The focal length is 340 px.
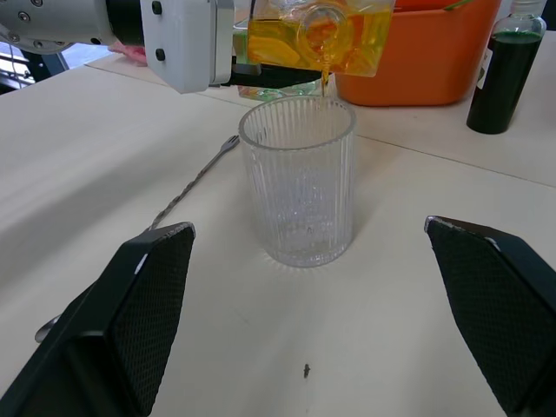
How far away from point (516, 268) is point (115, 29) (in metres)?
0.224

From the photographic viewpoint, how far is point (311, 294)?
217mm

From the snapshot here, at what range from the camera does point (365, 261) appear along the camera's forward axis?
23.2cm

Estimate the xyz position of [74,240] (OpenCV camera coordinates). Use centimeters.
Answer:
(-16.8, 2.9, 27.6)

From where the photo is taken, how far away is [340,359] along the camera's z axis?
18.3cm

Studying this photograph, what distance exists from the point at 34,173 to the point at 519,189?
1.514 feet

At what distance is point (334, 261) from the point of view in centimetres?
23.7

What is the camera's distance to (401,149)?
1.081 ft

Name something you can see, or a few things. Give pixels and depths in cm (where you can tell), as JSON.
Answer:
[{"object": "bottle", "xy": [316, 32], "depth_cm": 20.3}, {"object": "glass", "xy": [297, 178]}, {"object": "thin amber stream", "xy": [324, 84]}]

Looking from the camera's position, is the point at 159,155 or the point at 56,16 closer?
the point at 56,16

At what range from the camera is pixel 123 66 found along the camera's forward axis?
60.4 cm

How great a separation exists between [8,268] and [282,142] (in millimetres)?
231

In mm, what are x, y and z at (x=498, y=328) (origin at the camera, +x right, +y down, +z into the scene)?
(46, 26, 71)

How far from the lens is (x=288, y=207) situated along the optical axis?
20.0cm

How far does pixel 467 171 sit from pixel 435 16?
147 millimetres

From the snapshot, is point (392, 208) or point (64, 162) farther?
point (64, 162)

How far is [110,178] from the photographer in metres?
0.339

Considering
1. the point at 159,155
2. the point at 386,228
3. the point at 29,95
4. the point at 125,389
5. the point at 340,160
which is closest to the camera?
the point at 125,389
